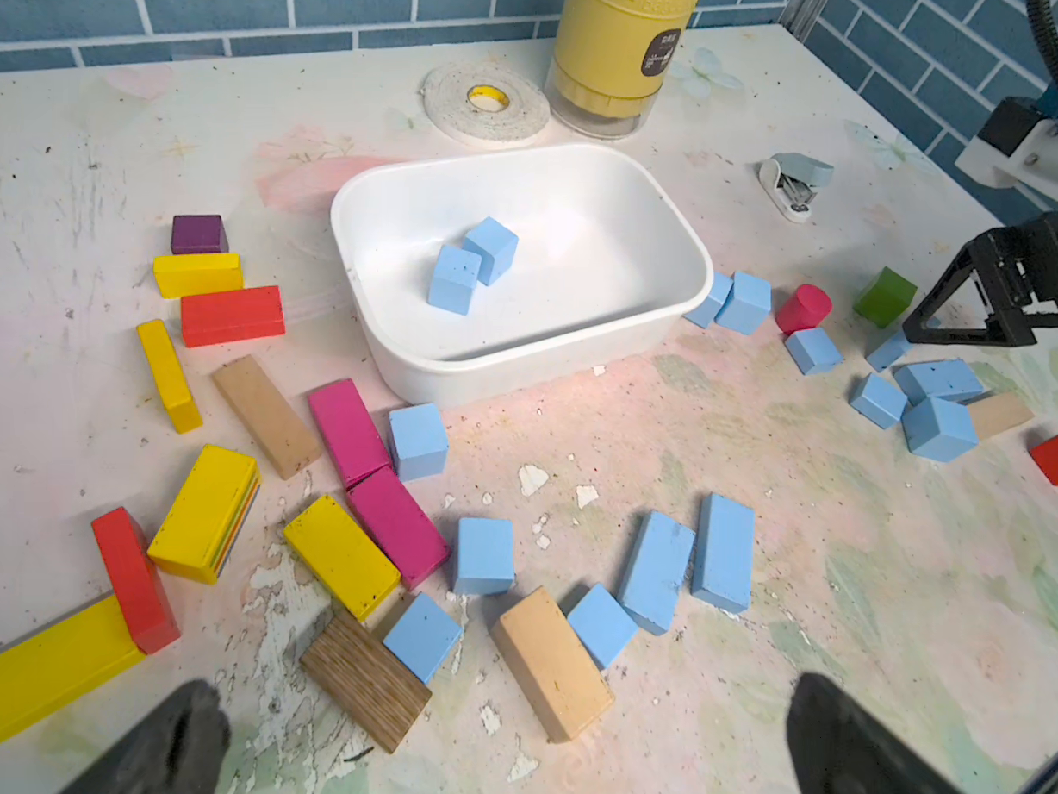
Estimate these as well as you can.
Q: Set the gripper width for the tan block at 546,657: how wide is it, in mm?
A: It measures about 35 mm.
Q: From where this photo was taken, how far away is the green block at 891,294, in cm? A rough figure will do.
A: That's 48 cm.
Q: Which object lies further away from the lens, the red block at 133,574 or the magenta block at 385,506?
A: The magenta block, by depth.
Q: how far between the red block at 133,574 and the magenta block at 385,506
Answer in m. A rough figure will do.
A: They're about 0.12 m apart.
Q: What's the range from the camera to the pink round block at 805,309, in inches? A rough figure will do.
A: Approximately 17 in.
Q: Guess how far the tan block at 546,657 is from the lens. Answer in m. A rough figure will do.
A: The depth is 0.28 m.
